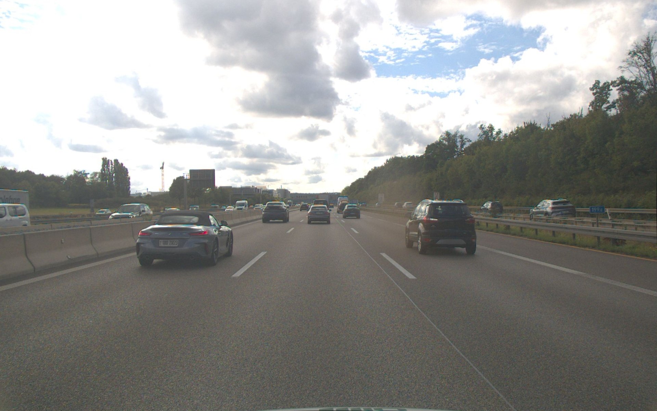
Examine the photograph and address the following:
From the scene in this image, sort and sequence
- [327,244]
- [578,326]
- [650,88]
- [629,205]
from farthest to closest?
[650,88] > [629,205] > [327,244] > [578,326]

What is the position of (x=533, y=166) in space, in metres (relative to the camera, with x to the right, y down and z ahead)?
(25.25, -4.23, 69.66)

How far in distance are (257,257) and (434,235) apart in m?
5.10

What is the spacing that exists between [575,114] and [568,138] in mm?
6149

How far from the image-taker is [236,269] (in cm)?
1287

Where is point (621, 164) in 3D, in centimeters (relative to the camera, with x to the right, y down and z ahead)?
(2533, -318, 4857)

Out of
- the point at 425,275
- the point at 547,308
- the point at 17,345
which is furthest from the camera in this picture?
the point at 425,275

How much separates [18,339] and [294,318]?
328cm

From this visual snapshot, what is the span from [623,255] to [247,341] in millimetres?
14229

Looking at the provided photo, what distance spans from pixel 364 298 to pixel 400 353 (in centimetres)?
328

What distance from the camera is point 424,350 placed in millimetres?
5740

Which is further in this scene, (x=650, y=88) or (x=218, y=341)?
(x=650, y=88)

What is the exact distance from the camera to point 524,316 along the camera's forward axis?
758 centimetres

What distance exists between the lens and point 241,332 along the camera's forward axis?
6.70 meters

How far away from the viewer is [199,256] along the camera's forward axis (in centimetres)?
1187

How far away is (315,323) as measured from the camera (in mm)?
7098

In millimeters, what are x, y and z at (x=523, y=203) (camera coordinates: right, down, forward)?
(22288, 157, 65081)

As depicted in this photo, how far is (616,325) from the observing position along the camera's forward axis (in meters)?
6.97

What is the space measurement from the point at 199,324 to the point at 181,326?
0.22 metres

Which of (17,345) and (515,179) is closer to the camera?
(17,345)

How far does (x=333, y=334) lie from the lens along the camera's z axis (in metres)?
6.46

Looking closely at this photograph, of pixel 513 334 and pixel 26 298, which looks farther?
pixel 26 298

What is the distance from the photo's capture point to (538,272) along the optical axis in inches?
482
